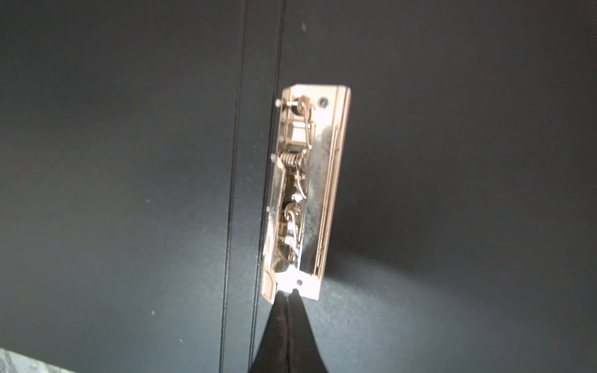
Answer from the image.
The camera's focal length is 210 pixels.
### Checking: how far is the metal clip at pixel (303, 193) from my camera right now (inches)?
It's roughly 4.1 in from the lens.

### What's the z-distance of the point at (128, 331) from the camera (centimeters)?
Around 15.3 cm.

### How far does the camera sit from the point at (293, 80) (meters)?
It's 0.100 m away.

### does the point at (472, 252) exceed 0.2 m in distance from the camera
no

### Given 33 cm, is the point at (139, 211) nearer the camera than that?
yes

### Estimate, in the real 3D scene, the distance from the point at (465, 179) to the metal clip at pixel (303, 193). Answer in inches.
Somewhere around 2.7 in.

